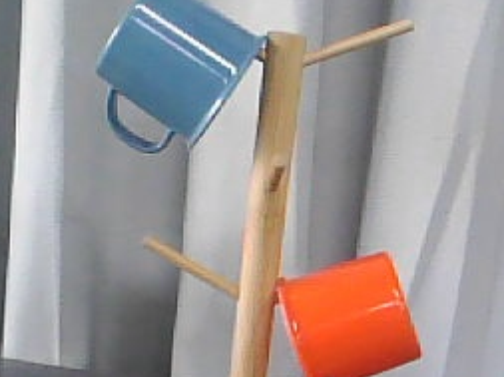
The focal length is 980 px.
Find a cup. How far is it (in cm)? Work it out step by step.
Pixel: (174, 54)
Edge pixels: (114, 33), (220, 108)
Apparent size = sqrt((220 - 114)^2 + (108 - 33)^2) = 130 px
Physical size ≈ 6.6 cm
Distance from the camera = focal length * physical size / apparent size = 980 * 6.6 / 130 = 49.8 cm
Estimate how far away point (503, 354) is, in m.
0.727
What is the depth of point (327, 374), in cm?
54.7
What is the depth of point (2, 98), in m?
0.761
